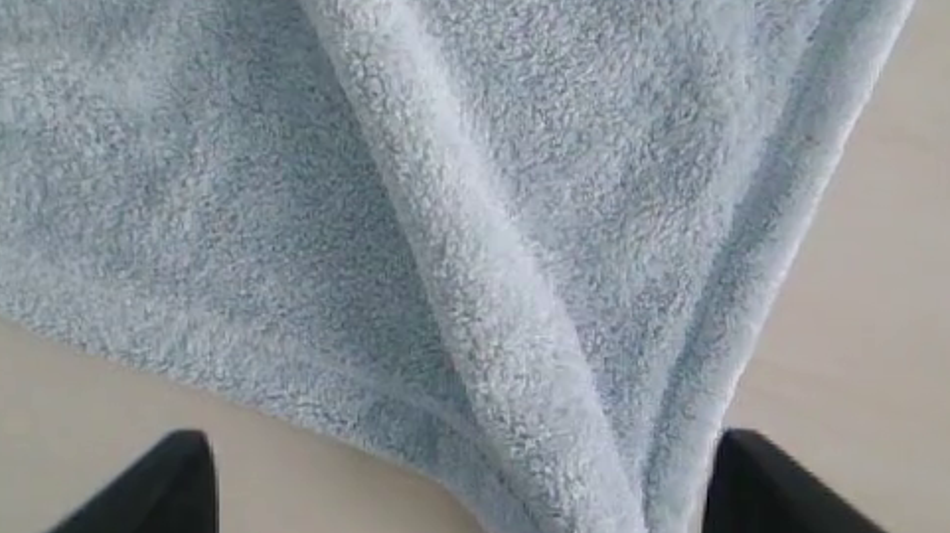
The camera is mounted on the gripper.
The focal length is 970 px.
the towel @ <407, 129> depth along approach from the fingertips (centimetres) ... 20.0
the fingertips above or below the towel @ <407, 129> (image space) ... below
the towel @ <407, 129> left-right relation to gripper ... left
